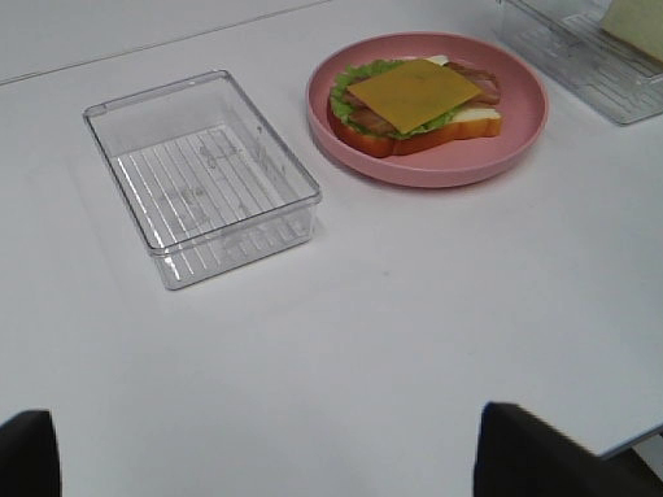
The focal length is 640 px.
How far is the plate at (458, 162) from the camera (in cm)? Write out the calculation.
Physical size ~ 20.4 cm
Edges: (308, 110), (546, 110)
Apparent size = 546 - 308 = 238 px
Depth = focal length * physical size / apparent size = 640 * 20.4 / 238 = 54.9 cm
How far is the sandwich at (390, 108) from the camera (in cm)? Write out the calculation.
Physical size ~ 14.9 cm
Edges: (329, 112), (498, 101)
Apparent size = sqrt((498 - 329)**2 + (112 - 101)**2) = 169 px
Depth = focal length * physical size / apparent size = 640 * 14.9 / 169 = 56.4 cm
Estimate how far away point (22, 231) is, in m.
0.518
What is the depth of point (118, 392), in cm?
41.6
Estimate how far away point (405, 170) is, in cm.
51.3
